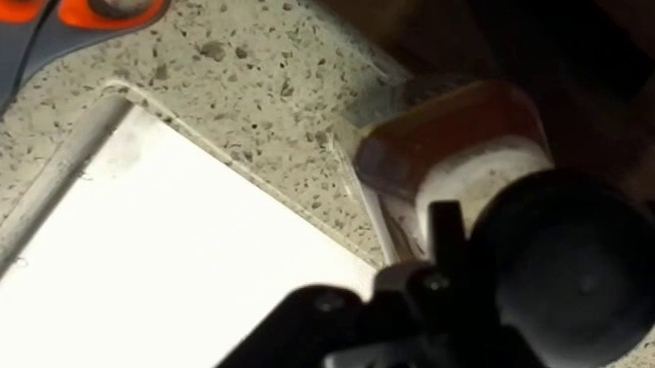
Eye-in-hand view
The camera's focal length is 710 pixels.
What's the camera's distance to the sink at <189, 268>, in inches? No need to be exact. approx. 20 in
So how far away from us is the surface at <433, 29> in this picture, in inches? No need to be exact. approx. 48 in
Looking at this photo, is the counter at <257, 42> or the round black cap at <579, 281> farther from where the picture was taken? the counter
How far away from the viewer does the surface at <419, 267> sit, in inches? No need to be exact. approx. 5 in
